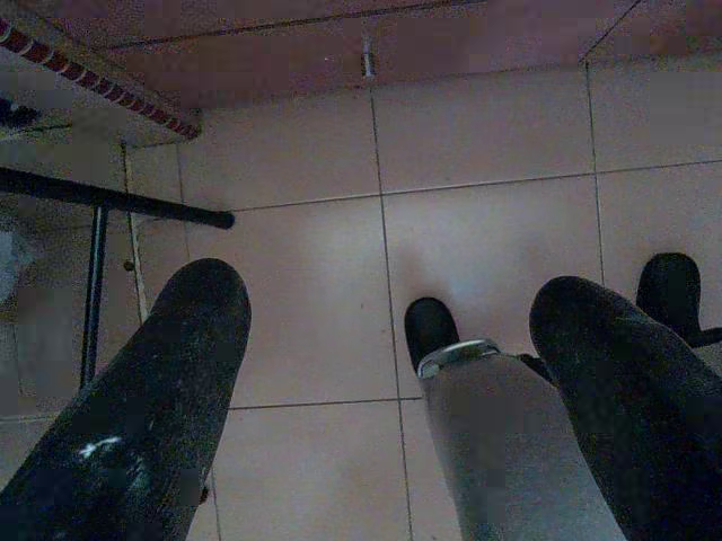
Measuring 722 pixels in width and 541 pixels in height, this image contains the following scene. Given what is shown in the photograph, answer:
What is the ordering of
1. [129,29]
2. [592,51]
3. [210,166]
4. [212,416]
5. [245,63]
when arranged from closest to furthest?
[212,416] < [129,29] < [245,63] < [592,51] < [210,166]

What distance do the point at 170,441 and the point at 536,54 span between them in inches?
24.38

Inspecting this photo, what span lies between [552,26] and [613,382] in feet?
1.679

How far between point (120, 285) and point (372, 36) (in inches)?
19.62

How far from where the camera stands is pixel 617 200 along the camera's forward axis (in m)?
0.598

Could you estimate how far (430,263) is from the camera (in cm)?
62.3

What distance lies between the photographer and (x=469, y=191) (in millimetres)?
615

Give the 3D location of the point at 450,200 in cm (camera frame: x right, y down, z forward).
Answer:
(11.4, -9.6, 61.8)

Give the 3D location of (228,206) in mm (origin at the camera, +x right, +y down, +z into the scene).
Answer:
(-196, -91, 650)

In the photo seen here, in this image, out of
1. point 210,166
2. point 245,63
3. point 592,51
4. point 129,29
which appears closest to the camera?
point 129,29

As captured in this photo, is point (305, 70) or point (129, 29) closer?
point (129, 29)

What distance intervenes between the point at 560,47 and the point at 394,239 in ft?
1.006

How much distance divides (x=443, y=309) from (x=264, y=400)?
0.959 feet

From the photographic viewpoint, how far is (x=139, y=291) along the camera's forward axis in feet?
2.197

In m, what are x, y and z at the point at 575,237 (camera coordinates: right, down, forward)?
(0.277, -0.045, 0.605)

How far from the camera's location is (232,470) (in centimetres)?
68.3

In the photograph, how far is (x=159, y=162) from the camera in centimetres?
65.1

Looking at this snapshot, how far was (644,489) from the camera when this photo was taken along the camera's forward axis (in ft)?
0.220

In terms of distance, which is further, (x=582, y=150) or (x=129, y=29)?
(x=582, y=150)

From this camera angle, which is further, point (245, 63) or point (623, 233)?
point (623, 233)

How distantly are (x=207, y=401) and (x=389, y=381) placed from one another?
59.2 centimetres

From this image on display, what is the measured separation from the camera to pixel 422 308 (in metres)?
0.627

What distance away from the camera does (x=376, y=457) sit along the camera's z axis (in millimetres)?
655
